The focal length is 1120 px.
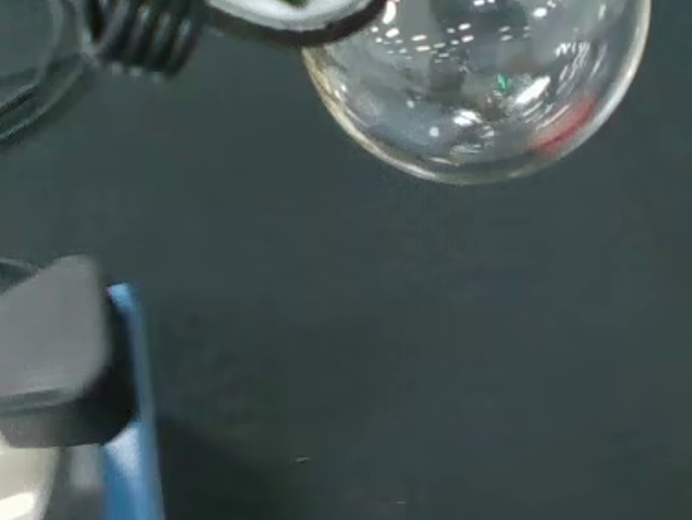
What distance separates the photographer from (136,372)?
24.8 cm

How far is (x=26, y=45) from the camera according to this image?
53.9 cm

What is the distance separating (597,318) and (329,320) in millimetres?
91

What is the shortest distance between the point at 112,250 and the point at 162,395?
0.077m

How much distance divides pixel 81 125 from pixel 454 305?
0.199 metres

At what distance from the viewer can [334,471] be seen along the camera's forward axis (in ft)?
1.141

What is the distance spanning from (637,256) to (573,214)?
0.031 metres

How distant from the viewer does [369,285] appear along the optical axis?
396 mm

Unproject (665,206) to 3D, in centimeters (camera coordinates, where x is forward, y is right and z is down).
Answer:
(39.4, 11.3, -1.9)

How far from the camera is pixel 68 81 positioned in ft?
1.685

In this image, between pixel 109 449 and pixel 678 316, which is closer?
pixel 109 449

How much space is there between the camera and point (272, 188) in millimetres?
440

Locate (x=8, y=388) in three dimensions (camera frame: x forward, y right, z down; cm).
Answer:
(23.3, -6.9, 2.6)

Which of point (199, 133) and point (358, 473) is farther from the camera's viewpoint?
point (199, 133)

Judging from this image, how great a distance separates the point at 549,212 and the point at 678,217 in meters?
0.045

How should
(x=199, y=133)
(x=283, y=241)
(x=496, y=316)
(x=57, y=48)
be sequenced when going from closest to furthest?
(x=496, y=316) → (x=283, y=241) → (x=199, y=133) → (x=57, y=48)

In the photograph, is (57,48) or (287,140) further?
(57,48)

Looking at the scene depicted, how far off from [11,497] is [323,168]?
0.224m

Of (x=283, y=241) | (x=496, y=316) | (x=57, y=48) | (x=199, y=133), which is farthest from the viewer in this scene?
(x=57, y=48)

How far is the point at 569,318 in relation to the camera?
0.369 meters

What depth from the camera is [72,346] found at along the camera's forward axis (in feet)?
0.773

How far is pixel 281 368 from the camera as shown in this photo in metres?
0.379

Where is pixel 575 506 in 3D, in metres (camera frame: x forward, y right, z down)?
(0.324, 0.067, 0.072)
